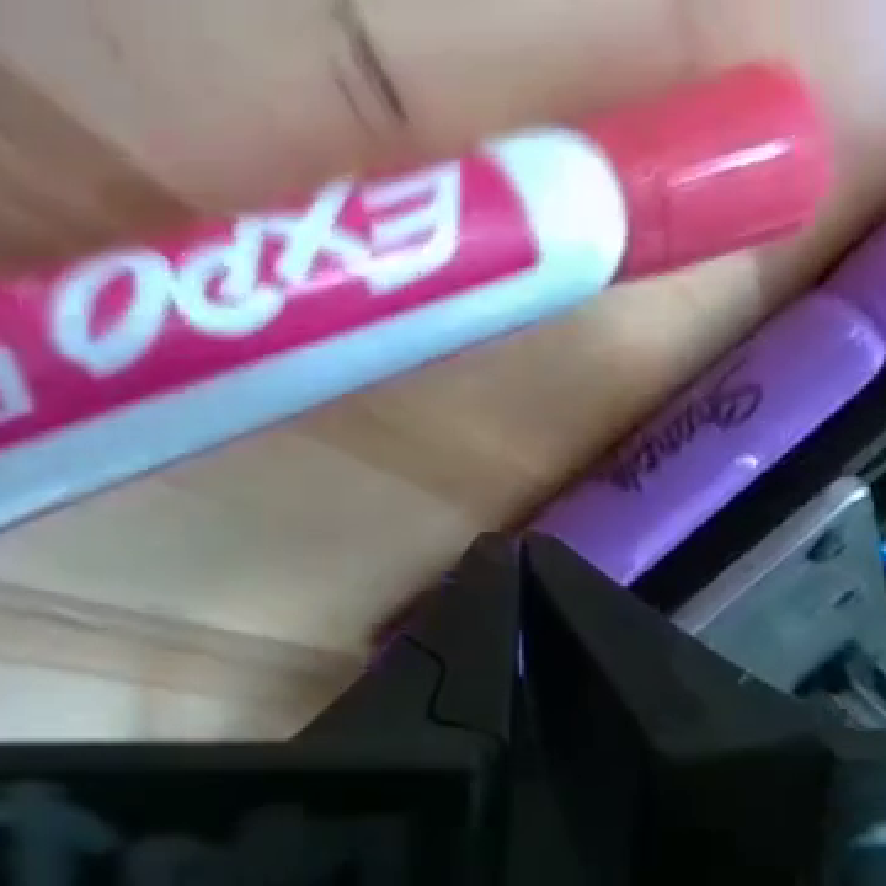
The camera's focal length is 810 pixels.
Which way does the purple marker @ (783, 370) slide in the picture if it's pulled toward the pink Expo marker @ (239, 271), right or left?
Answer: left
If the pink Expo marker @ (239, 271) is tapped gently on its right side as the camera sees it, so it shifts a bit, are the purple marker @ (783, 370) and the pink Expo marker @ (239, 271) further apart or closer together afterwards?
Answer: further apart
